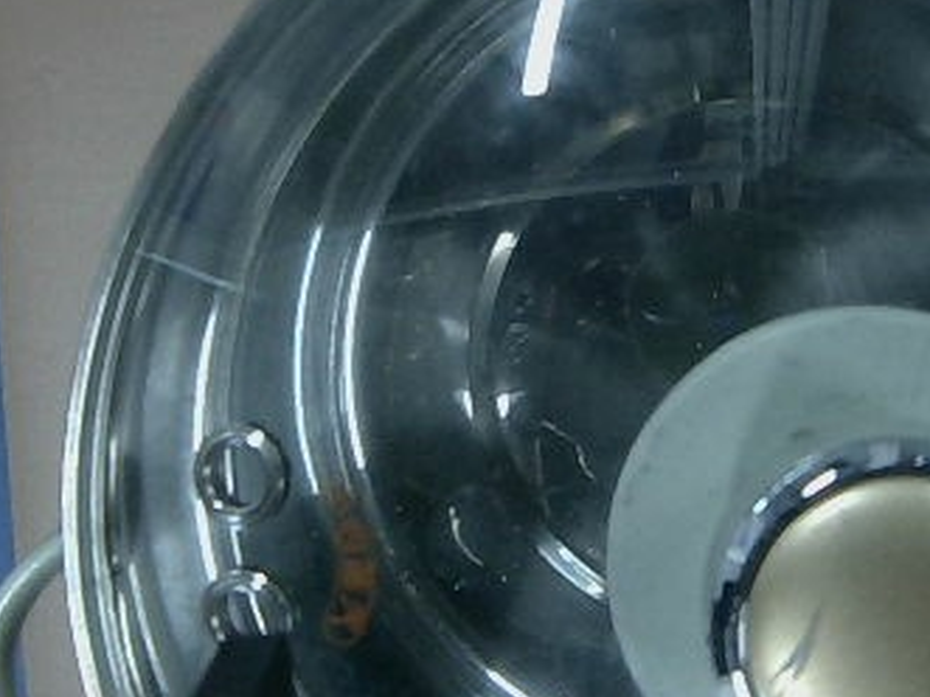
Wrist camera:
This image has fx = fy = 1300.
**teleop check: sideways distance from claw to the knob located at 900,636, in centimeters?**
2.3 cm right, approximately.

